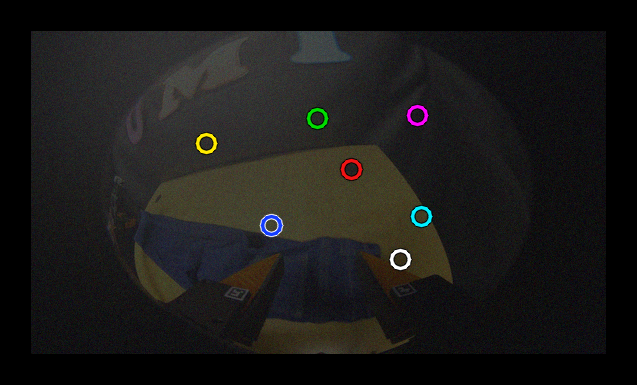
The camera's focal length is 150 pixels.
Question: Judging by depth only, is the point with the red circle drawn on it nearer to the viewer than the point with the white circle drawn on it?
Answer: no

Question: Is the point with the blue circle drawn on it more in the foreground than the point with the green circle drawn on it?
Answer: yes

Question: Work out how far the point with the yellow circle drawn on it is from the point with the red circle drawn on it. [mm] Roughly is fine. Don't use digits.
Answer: four hundred ninety-seven millimetres

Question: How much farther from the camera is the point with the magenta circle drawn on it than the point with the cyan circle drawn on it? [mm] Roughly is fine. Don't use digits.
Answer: one hundred eighteen millimetres

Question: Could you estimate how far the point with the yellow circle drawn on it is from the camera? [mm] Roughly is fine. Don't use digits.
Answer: three hundred fifty-five millimetres

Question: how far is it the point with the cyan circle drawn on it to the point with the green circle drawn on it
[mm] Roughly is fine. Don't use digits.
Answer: four hundred ten millimetres

